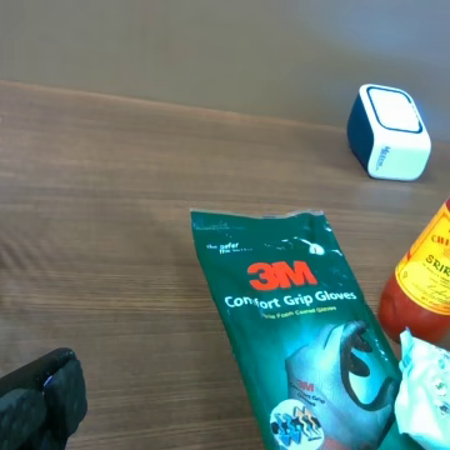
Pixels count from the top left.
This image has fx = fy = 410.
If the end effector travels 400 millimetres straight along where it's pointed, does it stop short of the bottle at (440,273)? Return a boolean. False
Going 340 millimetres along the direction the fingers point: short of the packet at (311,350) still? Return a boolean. False
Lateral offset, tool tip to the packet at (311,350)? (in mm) Roughly 24 millimetres right.
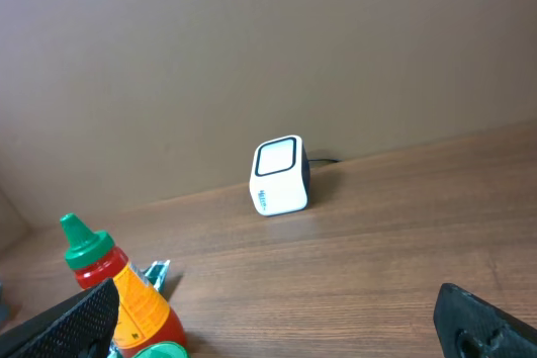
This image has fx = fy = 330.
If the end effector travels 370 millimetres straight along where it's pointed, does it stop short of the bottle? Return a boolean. False
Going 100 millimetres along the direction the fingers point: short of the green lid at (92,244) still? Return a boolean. True
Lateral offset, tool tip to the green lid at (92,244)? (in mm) Roughly 162 millimetres left.
